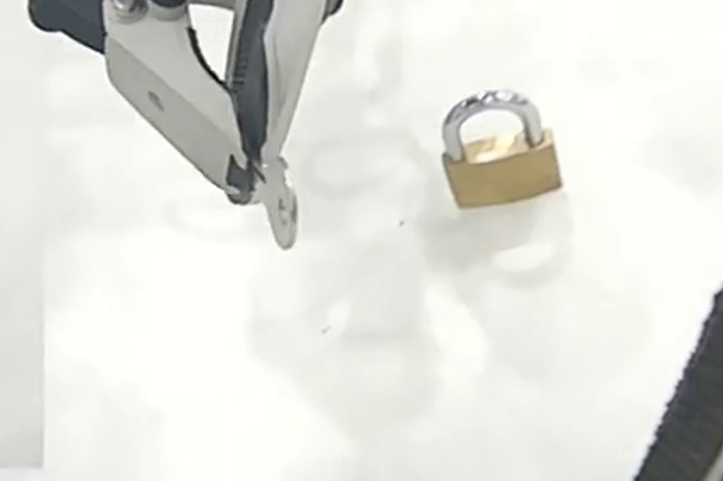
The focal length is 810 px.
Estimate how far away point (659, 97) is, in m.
0.34
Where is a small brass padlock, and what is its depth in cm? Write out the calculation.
Position in the image: (492, 166)
Opposite edges: (442, 158), (551, 136)
Size in the image = sqrt((551 - 442)^2 + (158 - 136)^2) = 111 px
Real size ≈ 4.3 cm
Depth = focal length * real size / size in the image = 810 * 4.3 / 111 = 31.4 cm
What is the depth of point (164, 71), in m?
0.19
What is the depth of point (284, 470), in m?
0.32
